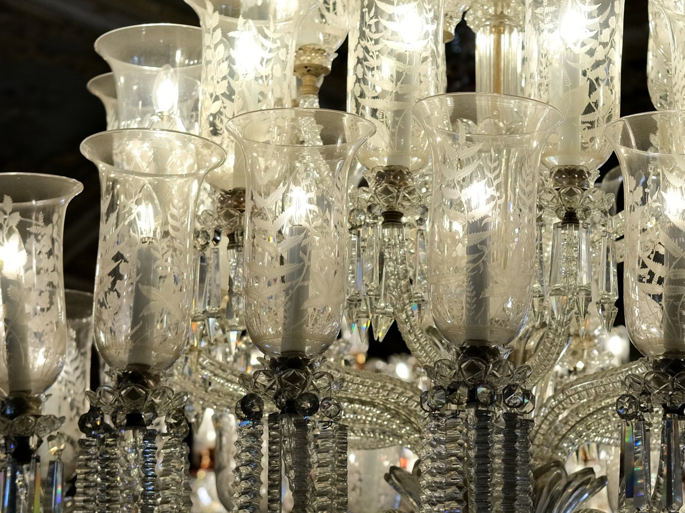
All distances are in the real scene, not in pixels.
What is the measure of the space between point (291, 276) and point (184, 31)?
2.42ft

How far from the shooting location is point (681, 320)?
2415mm

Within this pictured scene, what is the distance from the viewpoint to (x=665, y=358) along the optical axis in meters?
2.41

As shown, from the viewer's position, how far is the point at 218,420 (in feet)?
11.7

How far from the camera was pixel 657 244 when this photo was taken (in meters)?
2.45

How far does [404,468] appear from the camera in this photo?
378cm

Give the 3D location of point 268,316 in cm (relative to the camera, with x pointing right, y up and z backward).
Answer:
(-10, -8, -250)

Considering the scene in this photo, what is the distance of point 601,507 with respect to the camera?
388 cm

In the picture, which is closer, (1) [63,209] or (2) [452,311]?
(2) [452,311]

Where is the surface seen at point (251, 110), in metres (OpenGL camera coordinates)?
(-0.14, 0.22, -2.79)

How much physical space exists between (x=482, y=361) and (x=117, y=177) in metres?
0.64

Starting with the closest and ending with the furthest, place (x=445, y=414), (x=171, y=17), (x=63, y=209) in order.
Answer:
(x=445, y=414) < (x=63, y=209) < (x=171, y=17)

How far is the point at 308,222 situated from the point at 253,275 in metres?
0.10

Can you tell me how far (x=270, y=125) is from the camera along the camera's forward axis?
8.54 ft

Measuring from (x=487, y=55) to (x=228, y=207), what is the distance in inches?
21.2

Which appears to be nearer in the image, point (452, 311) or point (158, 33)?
point (452, 311)

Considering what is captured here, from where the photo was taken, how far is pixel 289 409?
2444 millimetres

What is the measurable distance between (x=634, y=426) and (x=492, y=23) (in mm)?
910

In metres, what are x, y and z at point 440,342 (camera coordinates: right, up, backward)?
(0.14, -0.12, -2.67)

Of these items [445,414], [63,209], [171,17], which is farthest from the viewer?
[171,17]

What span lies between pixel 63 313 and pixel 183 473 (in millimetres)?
320

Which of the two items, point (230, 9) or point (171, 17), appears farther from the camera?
point (171, 17)

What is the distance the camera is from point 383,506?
3.70 meters
